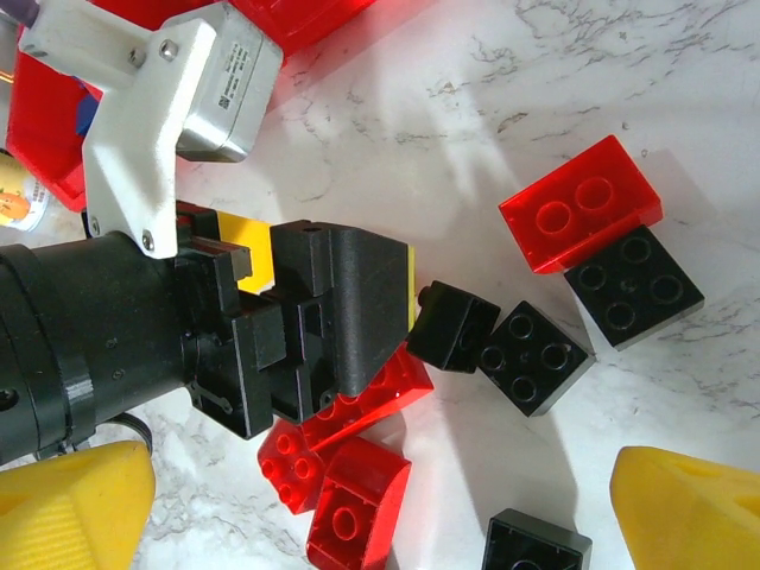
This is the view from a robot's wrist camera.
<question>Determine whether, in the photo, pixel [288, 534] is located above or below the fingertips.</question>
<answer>below</answer>
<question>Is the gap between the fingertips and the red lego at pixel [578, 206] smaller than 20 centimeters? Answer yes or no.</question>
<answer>yes</answer>
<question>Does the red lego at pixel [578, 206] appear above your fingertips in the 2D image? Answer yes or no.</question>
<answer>yes</answer>
